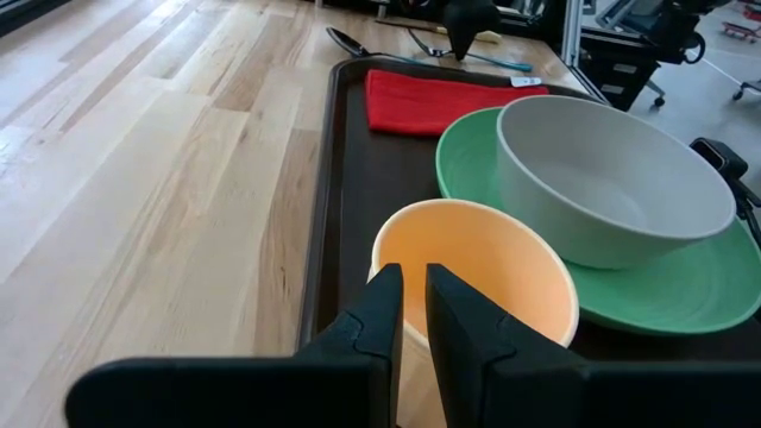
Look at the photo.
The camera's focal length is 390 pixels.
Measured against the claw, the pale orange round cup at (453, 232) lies right.
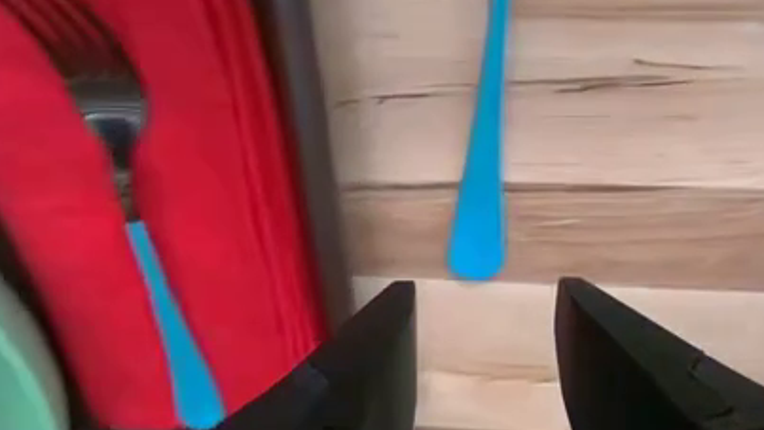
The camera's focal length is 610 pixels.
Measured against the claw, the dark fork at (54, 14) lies left.
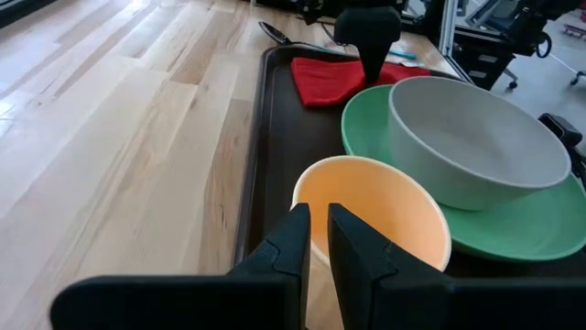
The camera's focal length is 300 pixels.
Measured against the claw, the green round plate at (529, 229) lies right.
